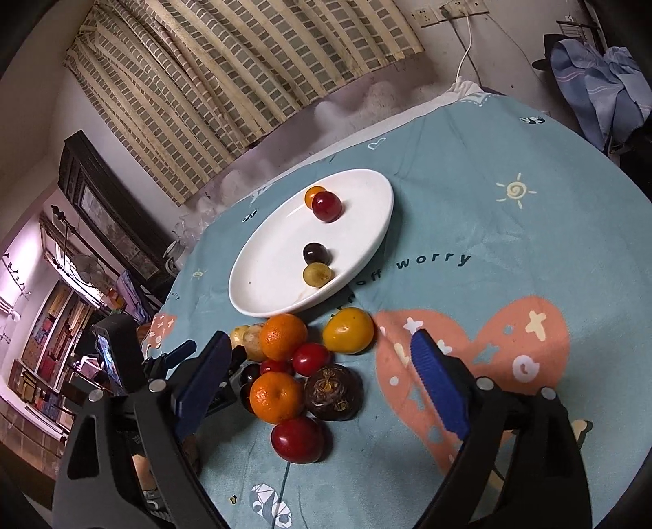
<question>I want the one farther from the camera, the surface at (529,241) or the surface at (481,396). Format: JSON</question>
<answer>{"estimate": "surface at (529,241)"}</answer>
<question>I want the one farther from the camera, the surface at (179,204) or the surface at (395,313). Format: JSON</question>
<answer>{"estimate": "surface at (179,204)"}</answer>
<question>I want the one farther from the camera, the surface at (364,175) or the surface at (524,363). Format: JSON</question>
<answer>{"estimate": "surface at (364,175)"}</answer>
<question>How far does the surface at (195,79) lie from the point of view of this shot? Answer in cm. A rough figure will do. Format: JSON</question>
<answer>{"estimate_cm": 68}</answer>
